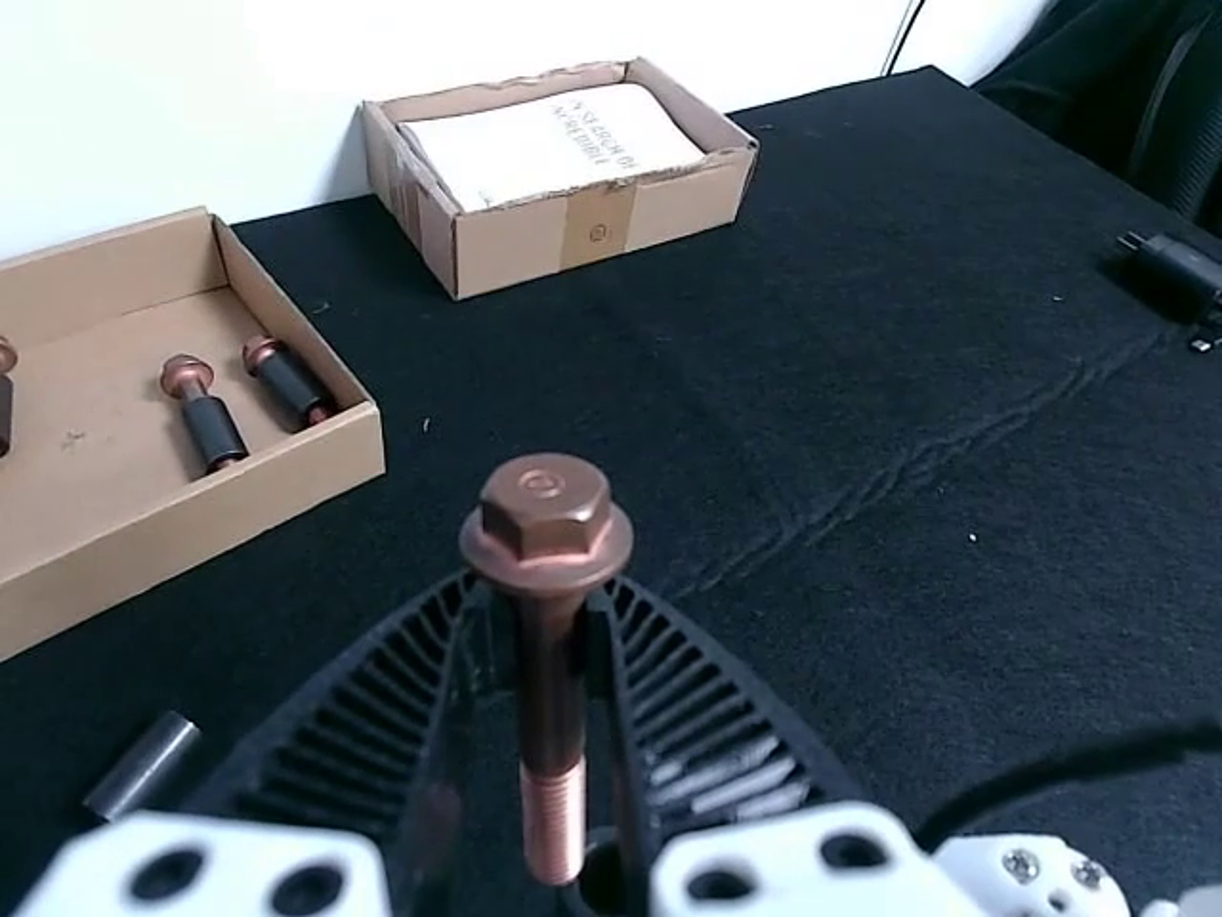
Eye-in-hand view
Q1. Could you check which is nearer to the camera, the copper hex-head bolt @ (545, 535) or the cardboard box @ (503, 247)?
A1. Closer: the copper hex-head bolt

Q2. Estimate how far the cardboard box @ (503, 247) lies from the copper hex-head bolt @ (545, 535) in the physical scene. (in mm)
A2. About 304 mm apart.

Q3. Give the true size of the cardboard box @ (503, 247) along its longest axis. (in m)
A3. close to 0.188 m

